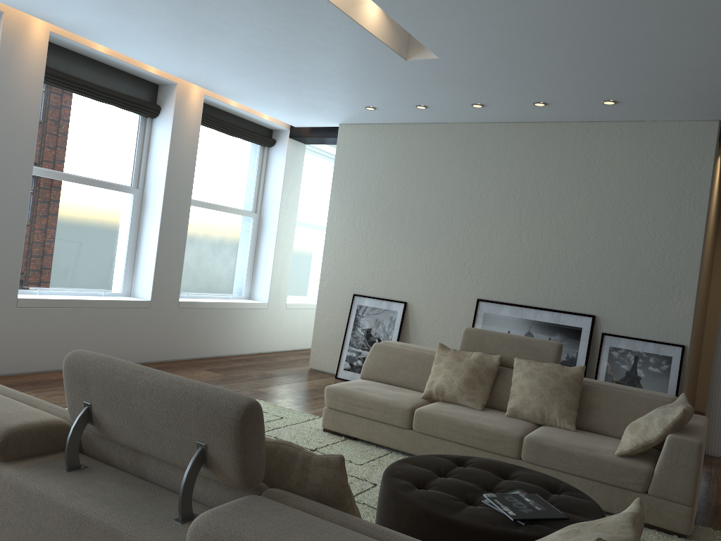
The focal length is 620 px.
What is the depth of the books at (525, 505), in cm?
273.0
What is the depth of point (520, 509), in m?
2.739
